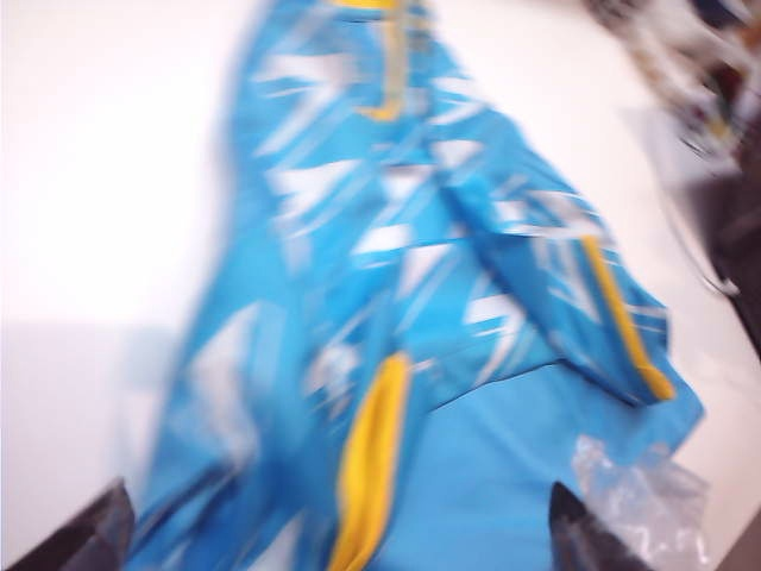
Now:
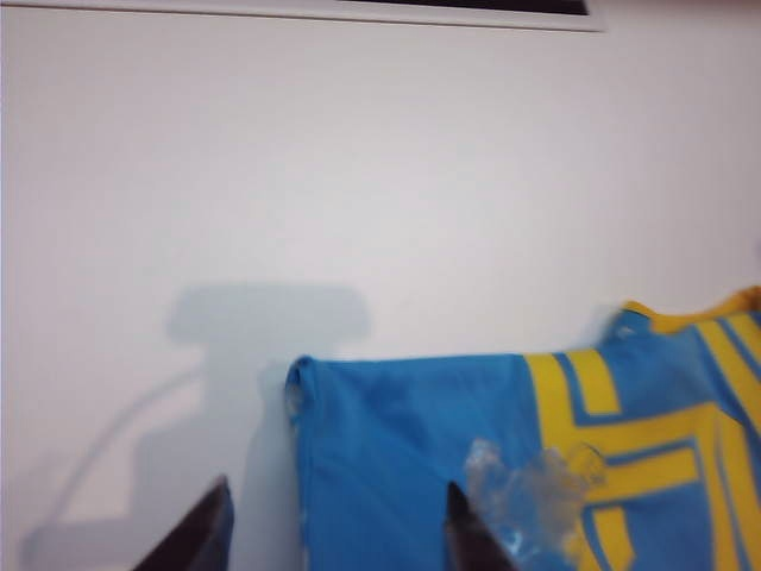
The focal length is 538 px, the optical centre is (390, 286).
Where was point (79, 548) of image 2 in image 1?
out of view
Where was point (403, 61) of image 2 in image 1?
out of view
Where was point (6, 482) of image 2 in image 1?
out of view
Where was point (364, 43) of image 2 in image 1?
out of view
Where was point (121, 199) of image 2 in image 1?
out of view
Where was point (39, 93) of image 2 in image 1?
out of view
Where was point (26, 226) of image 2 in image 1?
out of view
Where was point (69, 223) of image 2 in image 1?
out of view
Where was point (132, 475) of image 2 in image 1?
out of view
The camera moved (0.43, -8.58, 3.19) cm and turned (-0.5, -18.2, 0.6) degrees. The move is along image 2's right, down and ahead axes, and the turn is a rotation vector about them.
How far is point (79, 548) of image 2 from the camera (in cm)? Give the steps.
In image 1: out of view, so can't triangulate
Depth by eye ≈ 20.0 cm
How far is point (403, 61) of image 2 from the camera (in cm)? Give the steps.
In image 1: out of view, so can't triangulate
Depth by eye ≈ 32.6 cm
